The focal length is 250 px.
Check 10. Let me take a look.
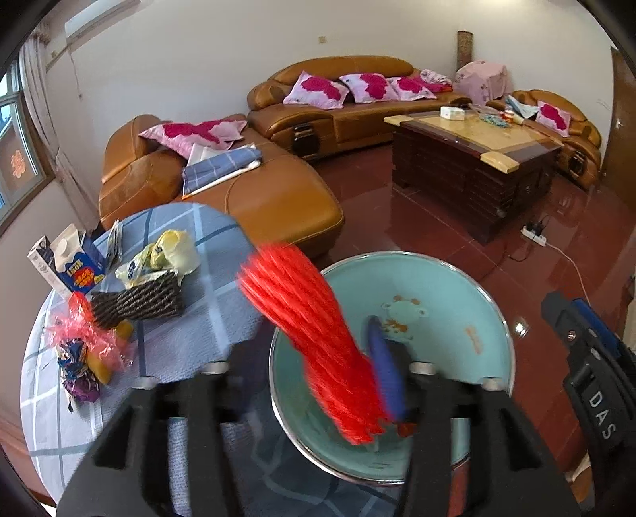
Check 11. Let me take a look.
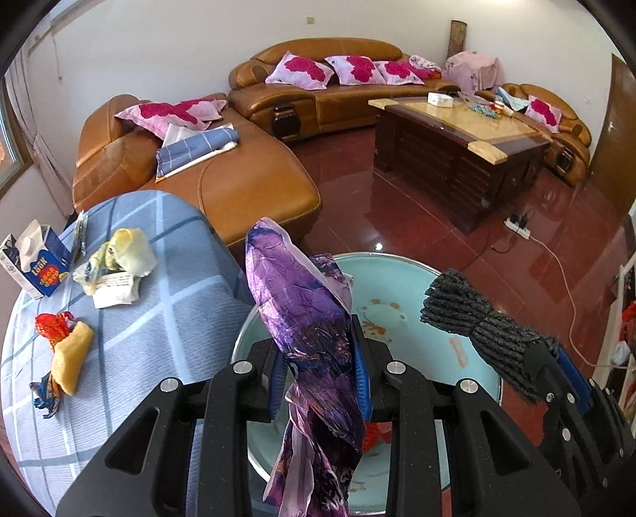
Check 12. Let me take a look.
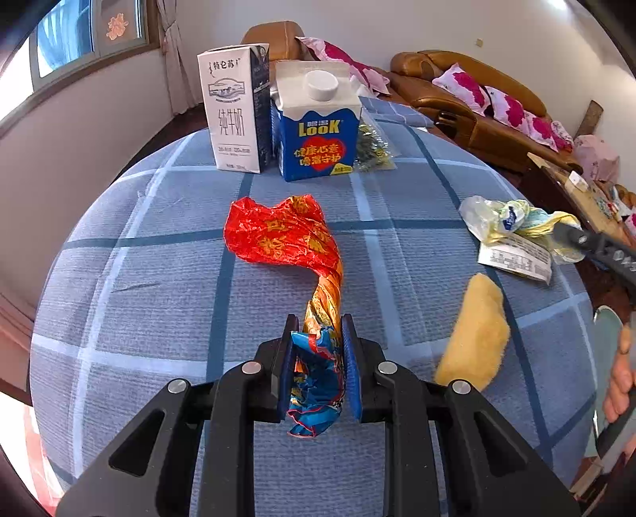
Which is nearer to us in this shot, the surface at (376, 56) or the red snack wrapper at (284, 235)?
The red snack wrapper at (284, 235)

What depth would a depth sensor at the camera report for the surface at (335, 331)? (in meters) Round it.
0.11 metres

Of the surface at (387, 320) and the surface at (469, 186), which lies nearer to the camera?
The surface at (387, 320)

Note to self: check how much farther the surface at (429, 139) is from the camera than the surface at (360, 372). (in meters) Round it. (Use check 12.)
0.22 metres

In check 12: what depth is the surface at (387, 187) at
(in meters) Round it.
0.23 metres

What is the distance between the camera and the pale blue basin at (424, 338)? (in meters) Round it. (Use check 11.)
0.25 metres

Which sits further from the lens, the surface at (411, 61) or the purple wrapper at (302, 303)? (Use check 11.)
The surface at (411, 61)

